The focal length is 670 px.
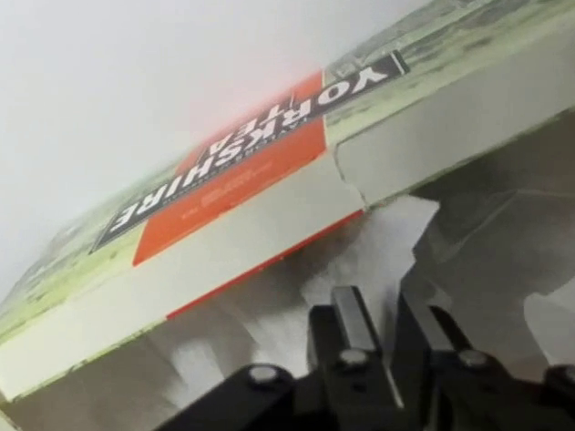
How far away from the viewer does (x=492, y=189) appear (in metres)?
0.246

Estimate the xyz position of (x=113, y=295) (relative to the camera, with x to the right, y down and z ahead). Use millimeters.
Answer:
(-54, 25, 205)

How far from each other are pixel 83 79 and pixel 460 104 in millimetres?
187

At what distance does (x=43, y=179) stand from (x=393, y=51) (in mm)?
180

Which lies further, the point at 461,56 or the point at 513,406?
the point at 461,56

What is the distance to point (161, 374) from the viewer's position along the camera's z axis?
0.899 feet

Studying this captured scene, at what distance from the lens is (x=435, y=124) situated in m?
0.178

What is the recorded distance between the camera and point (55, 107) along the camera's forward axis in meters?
0.306

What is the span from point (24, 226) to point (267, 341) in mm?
163

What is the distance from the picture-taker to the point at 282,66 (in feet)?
0.962

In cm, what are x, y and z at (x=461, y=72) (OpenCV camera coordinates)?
(4.5, -3.7, 17.6)

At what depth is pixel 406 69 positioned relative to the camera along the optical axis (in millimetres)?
209

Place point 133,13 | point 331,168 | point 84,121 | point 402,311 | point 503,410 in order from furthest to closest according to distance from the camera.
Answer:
point 84,121
point 133,13
point 331,168
point 402,311
point 503,410

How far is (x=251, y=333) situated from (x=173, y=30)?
136 millimetres

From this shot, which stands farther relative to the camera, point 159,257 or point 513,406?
point 159,257

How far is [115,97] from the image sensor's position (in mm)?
302

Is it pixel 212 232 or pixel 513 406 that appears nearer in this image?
pixel 513 406

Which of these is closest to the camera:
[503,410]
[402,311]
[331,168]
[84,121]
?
[503,410]

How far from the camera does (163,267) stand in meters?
0.199

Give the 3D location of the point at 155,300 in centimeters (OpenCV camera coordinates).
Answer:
(-4.1, 2.6, 20.3)

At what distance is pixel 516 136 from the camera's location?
17.6 centimetres

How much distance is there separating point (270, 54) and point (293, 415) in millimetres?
204

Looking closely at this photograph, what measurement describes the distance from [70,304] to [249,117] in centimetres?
12.6
